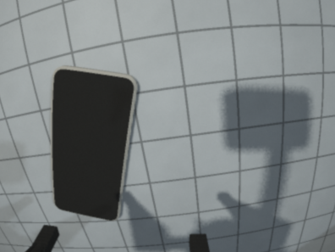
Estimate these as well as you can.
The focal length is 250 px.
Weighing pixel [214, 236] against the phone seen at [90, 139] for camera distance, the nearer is the phone seen at [90, 139].
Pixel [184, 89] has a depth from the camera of 7.6 inches.
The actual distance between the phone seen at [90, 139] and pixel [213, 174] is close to 4.4 inches.
